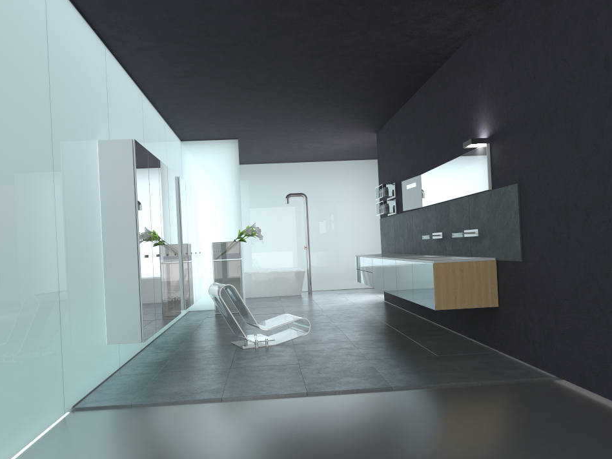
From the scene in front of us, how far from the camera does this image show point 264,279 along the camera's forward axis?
1537 centimetres

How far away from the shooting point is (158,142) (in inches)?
391

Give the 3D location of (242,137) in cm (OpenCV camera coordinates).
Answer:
(-140, -203, 1265)

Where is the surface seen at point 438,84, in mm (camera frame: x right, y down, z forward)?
(1926, -2117, 8418)

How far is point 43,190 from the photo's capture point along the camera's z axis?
4.61 m

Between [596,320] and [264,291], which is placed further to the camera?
[264,291]

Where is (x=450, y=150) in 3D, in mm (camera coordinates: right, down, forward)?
(2005, -1097, 7960)

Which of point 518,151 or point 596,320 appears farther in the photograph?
point 518,151

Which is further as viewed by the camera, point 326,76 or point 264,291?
point 264,291

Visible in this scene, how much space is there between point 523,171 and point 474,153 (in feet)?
4.18

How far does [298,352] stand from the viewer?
279 inches

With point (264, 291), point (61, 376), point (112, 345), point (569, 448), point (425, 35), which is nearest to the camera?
point (569, 448)

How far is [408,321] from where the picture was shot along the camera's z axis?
9.37m

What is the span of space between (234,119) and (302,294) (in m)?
6.22

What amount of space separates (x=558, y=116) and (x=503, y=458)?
305 centimetres

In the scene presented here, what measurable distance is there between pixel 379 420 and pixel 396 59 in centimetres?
518

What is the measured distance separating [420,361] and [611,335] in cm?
224

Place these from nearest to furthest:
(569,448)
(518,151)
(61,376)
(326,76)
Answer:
(569,448)
(61,376)
(518,151)
(326,76)

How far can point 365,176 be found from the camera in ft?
55.3

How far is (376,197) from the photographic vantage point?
12070 millimetres

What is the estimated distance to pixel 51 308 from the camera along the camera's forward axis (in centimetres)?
463

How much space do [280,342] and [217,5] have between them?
4.27m

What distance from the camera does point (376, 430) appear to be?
4057mm
